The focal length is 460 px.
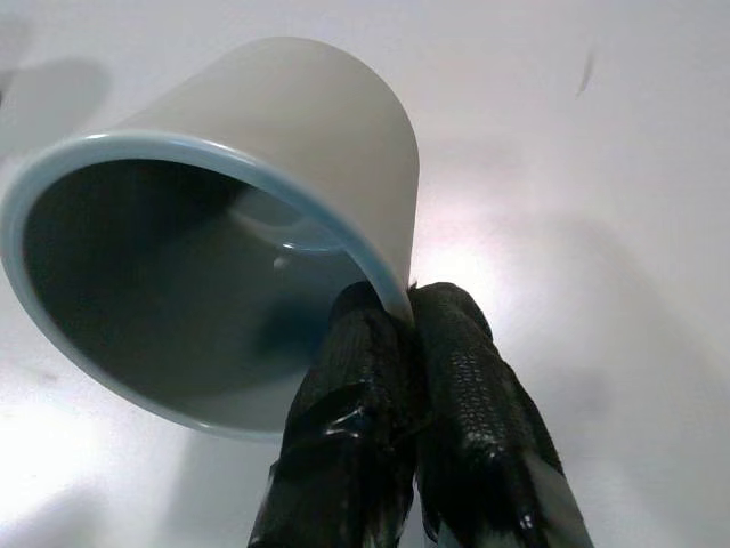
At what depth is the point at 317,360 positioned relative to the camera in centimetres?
7.1

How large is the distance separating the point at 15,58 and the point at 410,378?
35.2 centimetres

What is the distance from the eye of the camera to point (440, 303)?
0.081 meters

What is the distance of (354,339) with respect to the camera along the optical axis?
0.230 feet

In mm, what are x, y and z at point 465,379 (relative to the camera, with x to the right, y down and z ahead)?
(14, 15, 64)

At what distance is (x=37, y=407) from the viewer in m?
0.167

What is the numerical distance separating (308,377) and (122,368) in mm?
49

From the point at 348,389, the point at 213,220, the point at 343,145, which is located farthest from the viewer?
the point at 213,220

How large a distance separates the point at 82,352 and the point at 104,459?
87mm

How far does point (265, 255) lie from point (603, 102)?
17.2cm

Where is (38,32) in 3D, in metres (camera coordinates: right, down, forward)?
(-0.218, -0.157, 0.305)

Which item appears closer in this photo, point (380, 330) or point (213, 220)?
point (380, 330)

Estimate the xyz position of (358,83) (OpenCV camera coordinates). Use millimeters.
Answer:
(-2, -46, 115)

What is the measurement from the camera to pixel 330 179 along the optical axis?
0.074 m

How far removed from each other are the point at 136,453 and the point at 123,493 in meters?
0.012

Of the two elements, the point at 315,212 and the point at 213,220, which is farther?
the point at 213,220

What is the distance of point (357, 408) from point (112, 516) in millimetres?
130

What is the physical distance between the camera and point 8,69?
28.7 centimetres

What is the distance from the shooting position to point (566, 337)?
0.162 metres

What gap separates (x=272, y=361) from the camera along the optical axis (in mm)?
123

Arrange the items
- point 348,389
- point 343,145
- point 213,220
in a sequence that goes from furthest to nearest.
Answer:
point 213,220
point 343,145
point 348,389

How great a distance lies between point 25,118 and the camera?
0.263 meters

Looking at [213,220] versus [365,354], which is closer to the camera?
[365,354]
